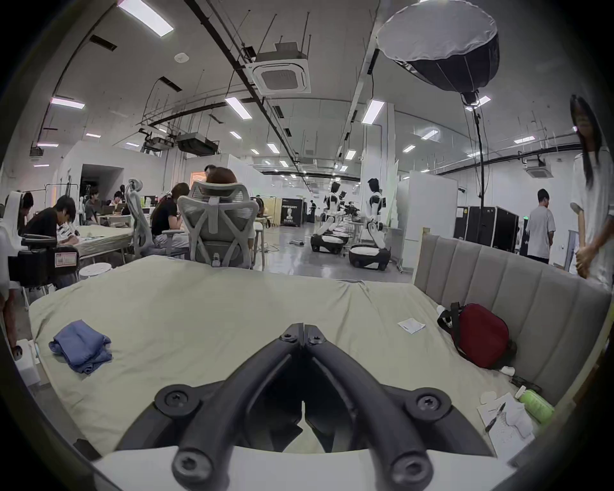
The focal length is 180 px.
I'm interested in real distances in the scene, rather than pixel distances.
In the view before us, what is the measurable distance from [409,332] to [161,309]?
957 mm

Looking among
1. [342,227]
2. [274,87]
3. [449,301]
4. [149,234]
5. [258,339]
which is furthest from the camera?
[342,227]

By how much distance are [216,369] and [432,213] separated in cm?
341.5

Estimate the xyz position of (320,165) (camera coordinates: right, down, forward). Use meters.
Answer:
(0.592, -3.490, 7.448)

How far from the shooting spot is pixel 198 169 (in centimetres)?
604.9

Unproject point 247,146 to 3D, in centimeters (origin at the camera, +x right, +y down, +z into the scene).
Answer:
(-254.0, -424.6, 679.9)

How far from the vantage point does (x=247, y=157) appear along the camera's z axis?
704.9 centimetres

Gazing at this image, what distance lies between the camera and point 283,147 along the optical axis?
7093 mm

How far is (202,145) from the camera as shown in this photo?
535.7 centimetres

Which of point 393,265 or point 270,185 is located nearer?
point 393,265

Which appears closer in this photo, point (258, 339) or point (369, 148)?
point (258, 339)

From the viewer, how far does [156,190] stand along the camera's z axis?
207.74 inches

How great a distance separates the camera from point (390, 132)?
16.141 ft

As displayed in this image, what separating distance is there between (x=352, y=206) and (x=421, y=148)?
5407mm

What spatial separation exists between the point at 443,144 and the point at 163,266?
28.296 feet

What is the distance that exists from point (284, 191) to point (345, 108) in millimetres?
4135

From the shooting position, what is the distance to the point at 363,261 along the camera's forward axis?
2913 millimetres

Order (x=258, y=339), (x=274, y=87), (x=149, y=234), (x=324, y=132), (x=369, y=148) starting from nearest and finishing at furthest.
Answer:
(x=258, y=339) < (x=149, y=234) < (x=274, y=87) < (x=369, y=148) < (x=324, y=132)

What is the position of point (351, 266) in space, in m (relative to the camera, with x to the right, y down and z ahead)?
(0.774, 0.362, 3.061)

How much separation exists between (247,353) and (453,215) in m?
3.57

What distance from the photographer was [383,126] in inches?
194.11

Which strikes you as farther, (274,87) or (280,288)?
(274,87)

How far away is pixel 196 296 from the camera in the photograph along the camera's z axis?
70.3 cm
